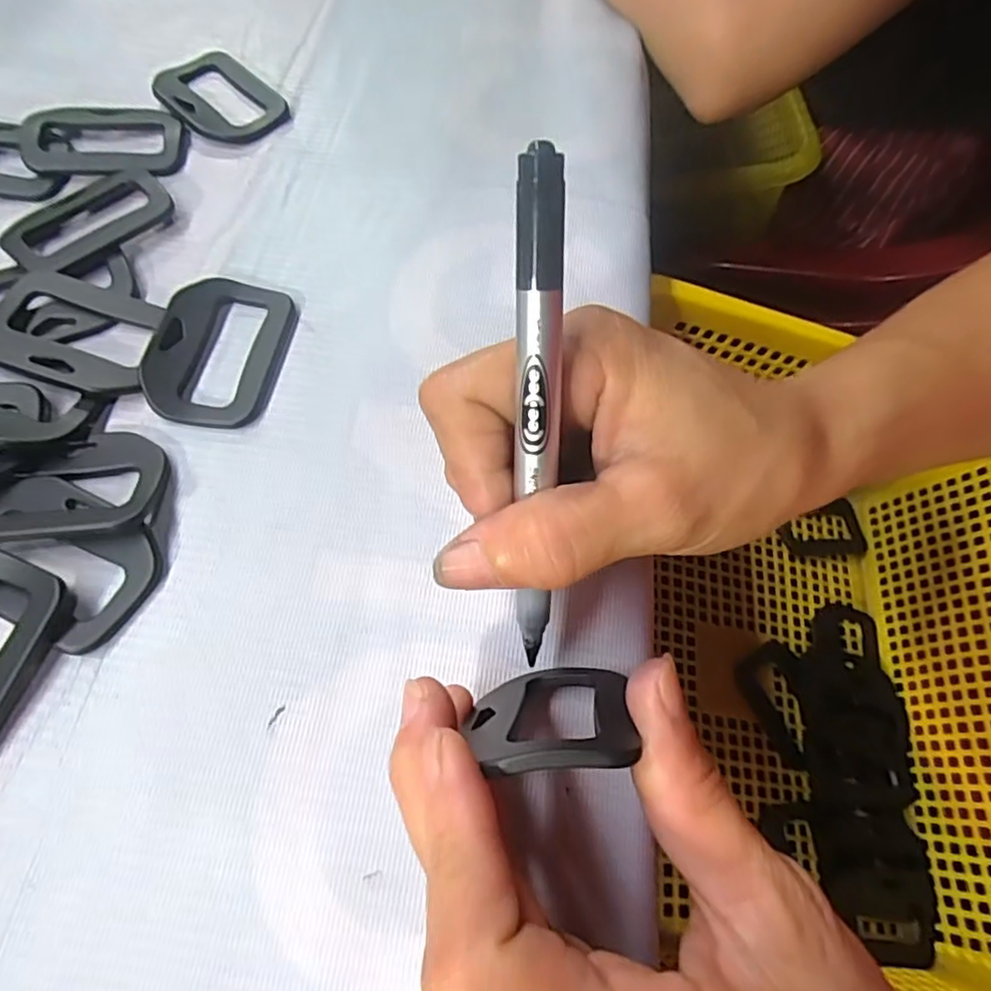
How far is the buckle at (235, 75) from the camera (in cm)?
28.8
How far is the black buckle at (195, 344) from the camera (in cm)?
22.8
